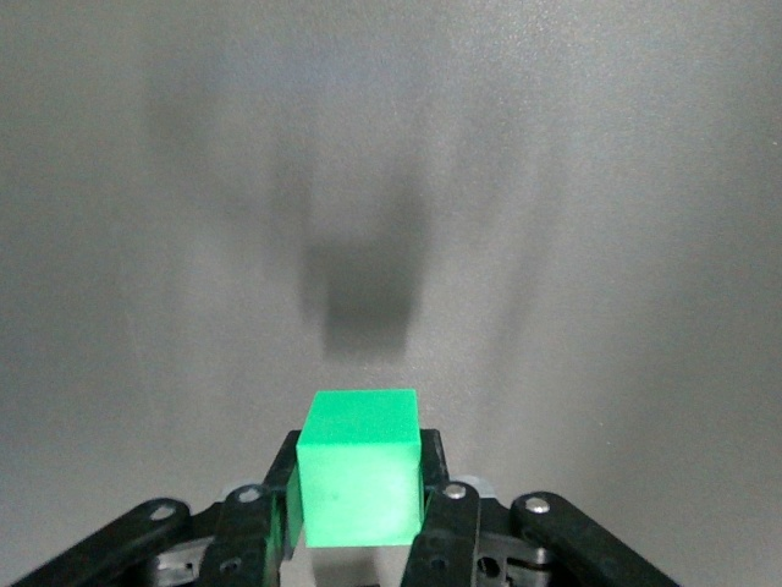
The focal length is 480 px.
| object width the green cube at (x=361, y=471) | 3.6 centimetres |
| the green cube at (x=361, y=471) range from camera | 13.5 centimetres |
